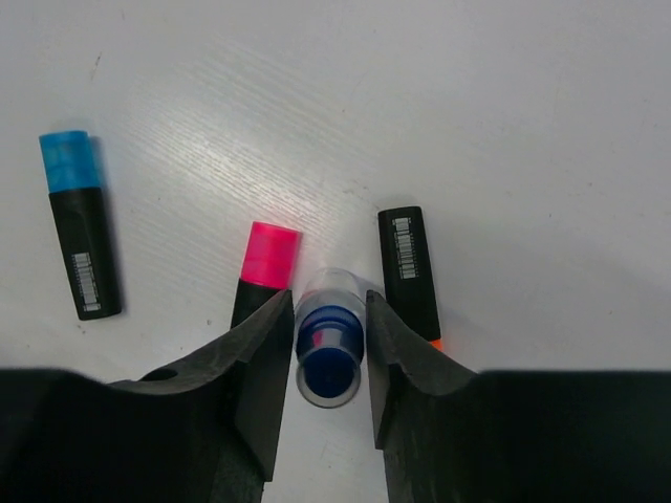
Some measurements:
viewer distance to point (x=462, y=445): 4.4 centimetres
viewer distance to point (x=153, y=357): 24.0 centimetres
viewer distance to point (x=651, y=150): 22.7 centimetres
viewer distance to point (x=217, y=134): 23.4 centimetres
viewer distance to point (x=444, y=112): 23.0 centimetres
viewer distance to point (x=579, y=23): 22.6 centimetres
